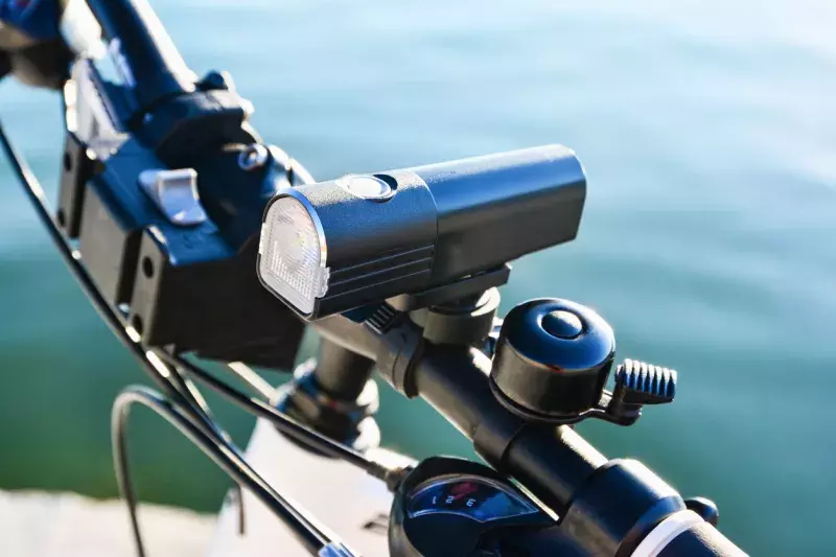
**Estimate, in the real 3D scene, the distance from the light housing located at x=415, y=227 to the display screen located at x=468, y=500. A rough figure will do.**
0.08 m

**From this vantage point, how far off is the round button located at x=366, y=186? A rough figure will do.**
0.35 m

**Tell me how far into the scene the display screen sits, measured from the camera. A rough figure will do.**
0.37 m

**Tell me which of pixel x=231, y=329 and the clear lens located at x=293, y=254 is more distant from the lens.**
pixel x=231, y=329

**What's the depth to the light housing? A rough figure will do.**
0.35 m

